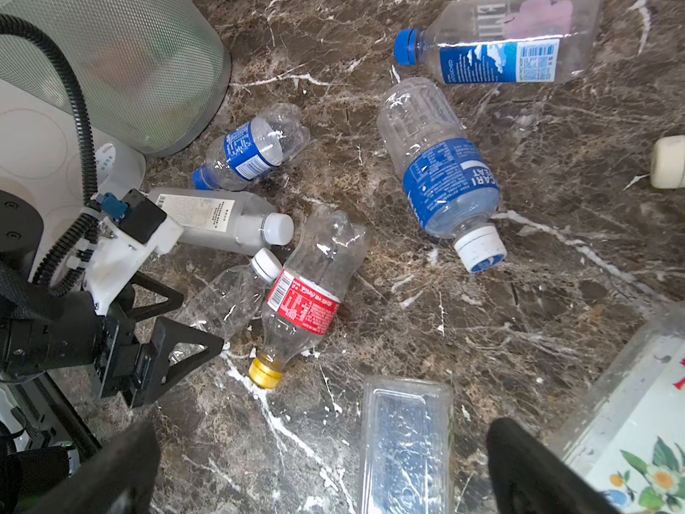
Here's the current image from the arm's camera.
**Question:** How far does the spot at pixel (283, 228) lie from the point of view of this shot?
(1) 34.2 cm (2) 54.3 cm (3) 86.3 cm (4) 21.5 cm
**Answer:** 1

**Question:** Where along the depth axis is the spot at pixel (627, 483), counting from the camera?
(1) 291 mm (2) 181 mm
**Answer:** 2

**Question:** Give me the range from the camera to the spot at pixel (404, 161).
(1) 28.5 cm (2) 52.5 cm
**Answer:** 1

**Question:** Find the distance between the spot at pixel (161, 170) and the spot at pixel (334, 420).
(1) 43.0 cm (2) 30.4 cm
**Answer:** 1

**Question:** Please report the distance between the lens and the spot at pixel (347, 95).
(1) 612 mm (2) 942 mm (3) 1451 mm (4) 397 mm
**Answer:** 4

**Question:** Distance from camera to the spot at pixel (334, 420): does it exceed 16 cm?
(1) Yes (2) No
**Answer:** 1

